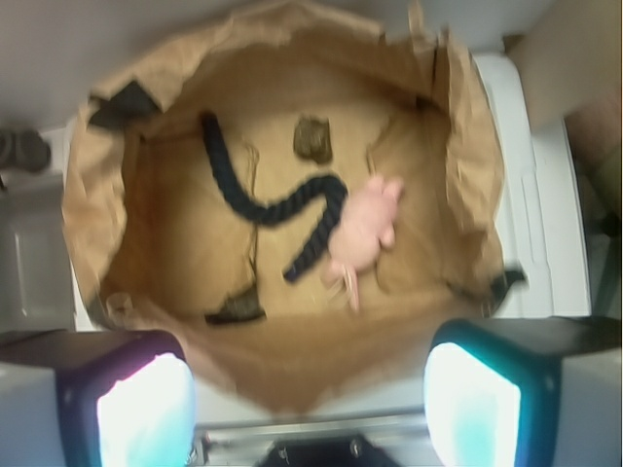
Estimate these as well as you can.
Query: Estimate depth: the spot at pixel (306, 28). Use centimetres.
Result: About 19.0 centimeters.
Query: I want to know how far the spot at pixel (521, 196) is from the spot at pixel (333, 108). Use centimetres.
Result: About 17.4 centimeters.
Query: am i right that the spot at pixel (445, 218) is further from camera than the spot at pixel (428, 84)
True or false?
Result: True.
